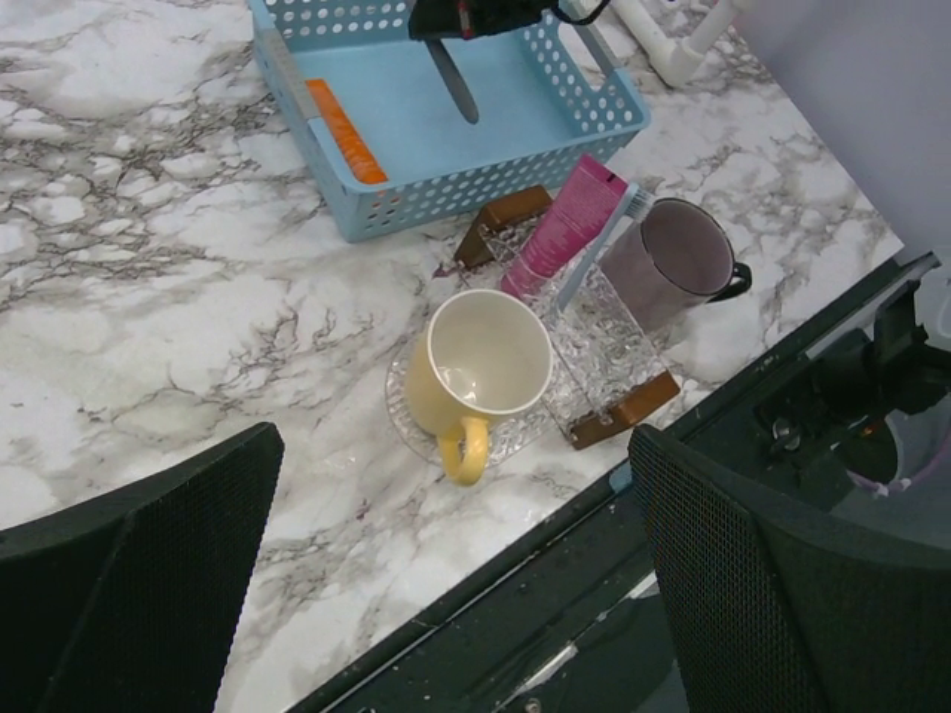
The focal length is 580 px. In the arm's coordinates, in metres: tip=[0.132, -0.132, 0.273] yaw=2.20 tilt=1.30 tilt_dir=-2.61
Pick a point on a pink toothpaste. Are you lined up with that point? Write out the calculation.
Pink toothpaste: pixel (572, 223)
Going straight down, the gripper lands at: (334, 544)
Gap right in the picture ≈ 0.122 m
Gap up in the picture ≈ 0.197 m
Picture right, in the arm's axes = (cos(yaw), sin(yaw)) = (cos(2.20), sin(2.20)) = (-0.589, 0.808)
Picture up, in the arm's axes = (-sin(yaw), cos(yaw)) = (-0.808, -0.589)
Move = gap right * picture right + gap up * picture up = 0.122 * (-0.589, 0.808) + 0.197 * (-0.808, -0.589) = (-0.231, -0.017) m
Goal = tip + move = (0.132, -0.132) + (-0.231, -0.017) = (-0.099, -0.149) m
Distance to move = sqrt((-0.231)^2 + (-0.017)^2) = 0.232 m
Lined up (within 0.02 m)? 0.232 >= 0.02, so no
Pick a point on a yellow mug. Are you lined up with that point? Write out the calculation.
Yellow mug: pixel (476, 364)
Going straight down, the gripper lands at: (334, 544)
Gap right in the picture ≈ 0.086 m
Gap up in the picture ≈ 0.127 m
Picture right, in the arm's axes = (cos(yaw), sin(yaw)) = (cos(2.20), sin(2.20)) = (-0.589, 0.808)
Picture up, in the arm's axes = (-sin(yaw), cos(yaw)) = (-0.808, -0.589)
Move = gap right * picture right + gap up * picture up = 0.086 * (-0.589, 0.808) + 0.127 * (-0.808, -0.589) = (-0.153, -0.005) m
Goal = tip + move = (0.132, -0.132) + (-0.153, -0.005) = (-0.021, -0.137) m
Distance to move = sqrt((-0.153)^2 + (-0.005)^2) = 0.153 m
Lined up (within 0.02 m)? 0.153 >= 0.02, so no
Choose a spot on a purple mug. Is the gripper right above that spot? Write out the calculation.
Purple mug: pixel (676, 260)
Going straight down, the gripper lands at: (334, 544)
Gap right in the picture ≈ 0.269 m
Gap up in the picture ≈ 0.248 m
Picture right, in the arm's axes = (cos(yaw), sin(yaw)) = (cos(2.20), sin(2.20)) = (-0.589, 0.808)
Picture up, in the arm's axes = (-sin(yaw), cos(yaw)) = (-0.808, -0.589)
Move = gap right * picture right + gap up * picture up = 0.269 * (-0.589, 0.808) + 0.248 * (-0.808, -0.589) = (-0.359, 0.071) m
Goal = tip + move = (0.132, -0.132) + (-0.359, 0.071) = (-0.227, -0.061) m
Distance to move = sqrt((-0.359)^2 + 0.071^2) = 0.366 m
Lined up (within 0.02 m)? 0.366 >= 0.02, so no
